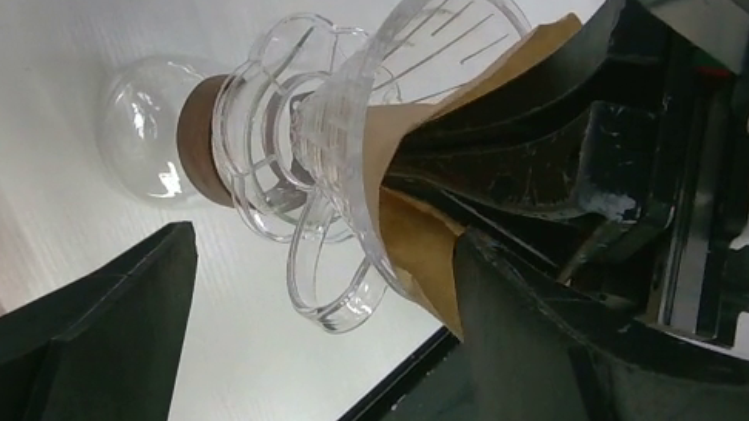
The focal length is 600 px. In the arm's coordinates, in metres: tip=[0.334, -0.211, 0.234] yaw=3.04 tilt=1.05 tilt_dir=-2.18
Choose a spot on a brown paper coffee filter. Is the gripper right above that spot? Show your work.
Brown paper coffee filter: at (418, 233)
Where the gripper would land: (57, 199)
Gap right in the image ≈ 0.039 m
Gap up in the image ≈ -0.001 m
Image right, in the arm's axes = (cos(yaw), sin(yaw)) = (cos(3.04), sin(3.04)) = (-0.995, 0.101)
Image up, in the arm's axes = (-sin(yaw), cos(yaw)) = (-0.101, -0.995)
Move = gap right × image right + gap up × image up = 0.039 × (-0.995, 0.101) + (-0.001) × (-0.101, -0.995) = (-0.039, 0.005) m
Goal = tip + move = (0.334, -0.211) + (-0.039, 0.005) = (0.295, -0.206) m
Distance to move = √((-0.039)² + 0.005²) = 0.039 m
Lined up (within 0.02 m)? 0.039 ≥ 0.02, so no
